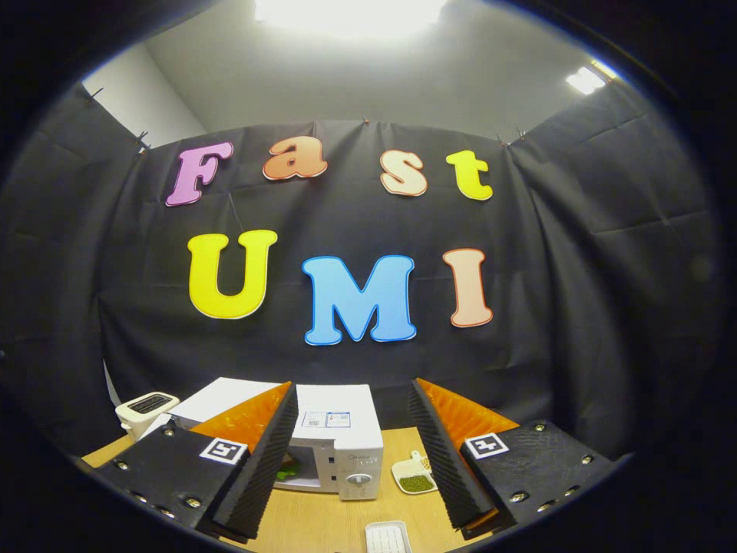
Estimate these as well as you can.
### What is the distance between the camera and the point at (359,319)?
743mm

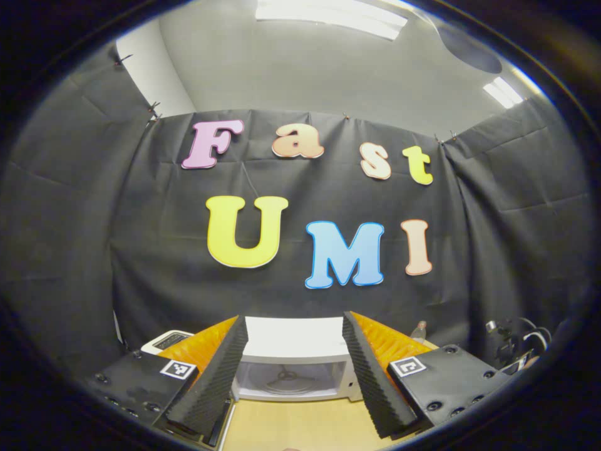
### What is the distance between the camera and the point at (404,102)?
1678mm

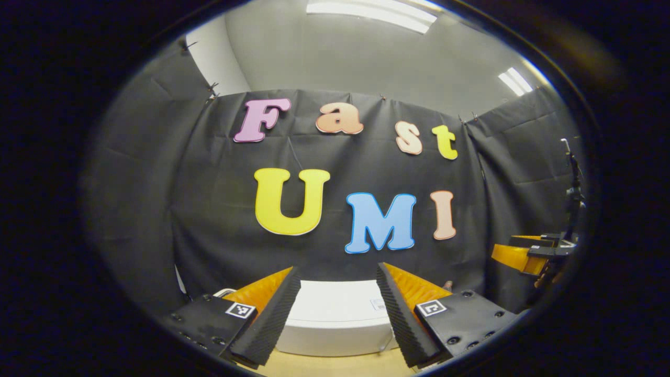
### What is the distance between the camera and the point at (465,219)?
776mm

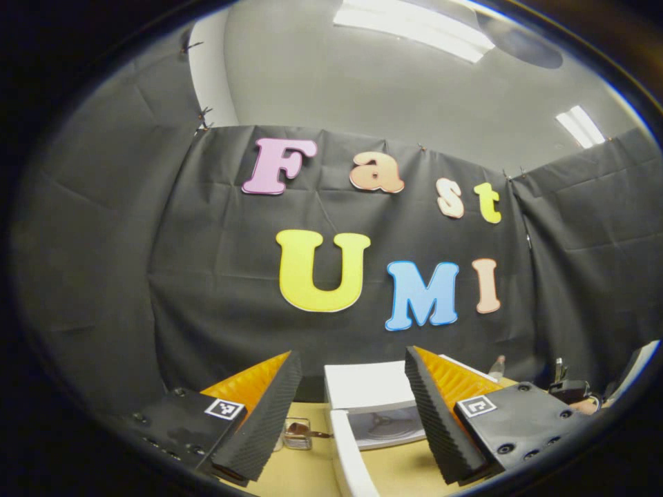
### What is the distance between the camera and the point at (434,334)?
789mm

